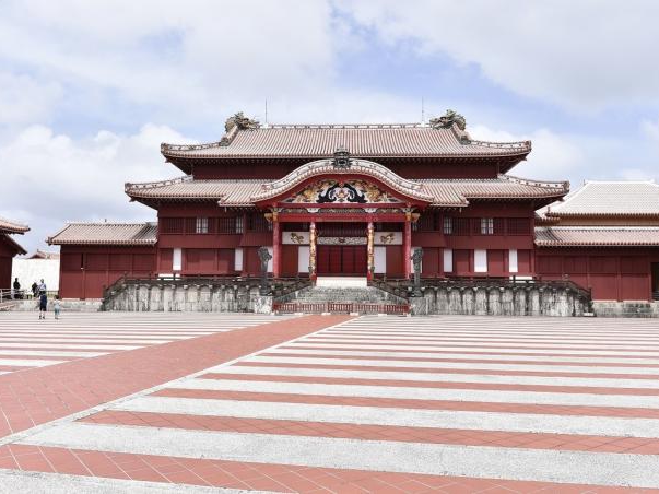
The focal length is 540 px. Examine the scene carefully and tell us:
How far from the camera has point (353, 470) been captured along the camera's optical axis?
462cm

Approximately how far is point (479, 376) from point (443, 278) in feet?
83.0

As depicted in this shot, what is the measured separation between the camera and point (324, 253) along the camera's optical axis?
123ft

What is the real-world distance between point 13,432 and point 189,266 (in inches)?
1301

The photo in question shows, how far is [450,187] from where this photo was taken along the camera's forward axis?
125ft

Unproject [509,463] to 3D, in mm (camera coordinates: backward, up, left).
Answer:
(-4857, -1917, -1591)

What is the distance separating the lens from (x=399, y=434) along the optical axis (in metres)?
5.71

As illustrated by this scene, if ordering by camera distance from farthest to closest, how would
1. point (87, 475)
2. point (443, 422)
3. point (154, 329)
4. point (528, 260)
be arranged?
point (528, 260) > point (154, 329) > point (443, 422) > point (87, 475)

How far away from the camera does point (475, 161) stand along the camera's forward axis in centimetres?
3891

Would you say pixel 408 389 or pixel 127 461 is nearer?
pixel 127 461

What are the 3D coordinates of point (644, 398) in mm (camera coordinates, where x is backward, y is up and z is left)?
(-7692, -2101, -4367)

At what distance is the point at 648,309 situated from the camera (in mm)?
30679

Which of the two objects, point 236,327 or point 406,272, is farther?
point 406,272

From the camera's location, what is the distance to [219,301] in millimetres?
30942

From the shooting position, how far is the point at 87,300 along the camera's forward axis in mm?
37057

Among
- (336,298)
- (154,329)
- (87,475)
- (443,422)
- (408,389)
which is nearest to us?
(87,475)

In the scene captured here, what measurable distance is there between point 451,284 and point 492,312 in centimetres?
265

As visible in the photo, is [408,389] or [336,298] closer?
[408,389]

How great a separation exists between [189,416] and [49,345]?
29.1 ft

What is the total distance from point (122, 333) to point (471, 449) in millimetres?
13993

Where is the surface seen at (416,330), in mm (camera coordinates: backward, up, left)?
(-18587, -2841, -2966)

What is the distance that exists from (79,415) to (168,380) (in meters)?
2.37

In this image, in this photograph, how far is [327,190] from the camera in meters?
34.8
